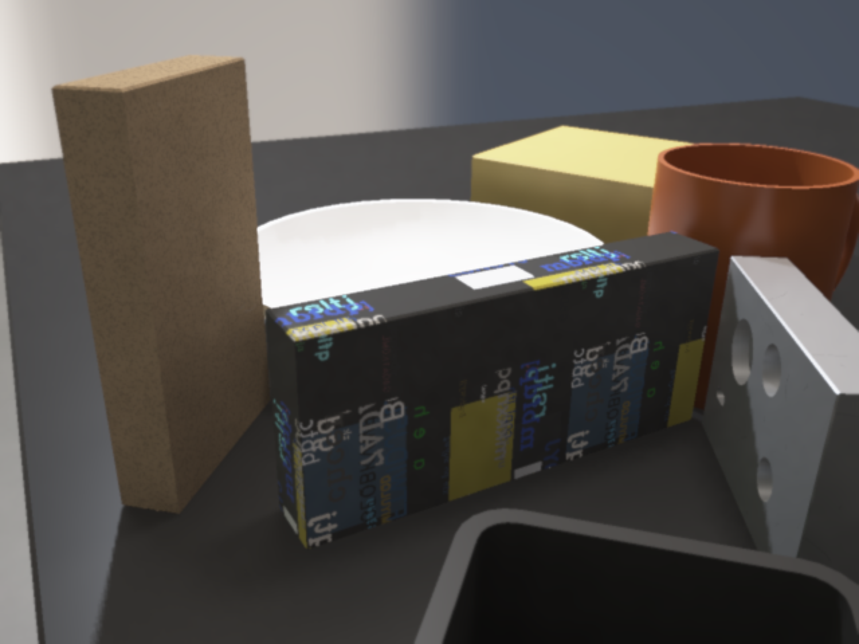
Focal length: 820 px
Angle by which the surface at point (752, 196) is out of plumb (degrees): 0°
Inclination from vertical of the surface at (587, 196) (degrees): 0°
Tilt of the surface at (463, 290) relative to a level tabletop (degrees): 0°
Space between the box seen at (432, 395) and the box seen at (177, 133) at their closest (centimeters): 3.1 centimetres
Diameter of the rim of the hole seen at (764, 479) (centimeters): 1.4 centimetres
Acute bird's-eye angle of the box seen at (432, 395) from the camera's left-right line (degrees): 30°
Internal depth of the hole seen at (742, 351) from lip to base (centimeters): 0.6 centimetres
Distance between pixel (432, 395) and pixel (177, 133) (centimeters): 11.1 centimetres
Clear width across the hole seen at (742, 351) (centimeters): 2.3 centimetres
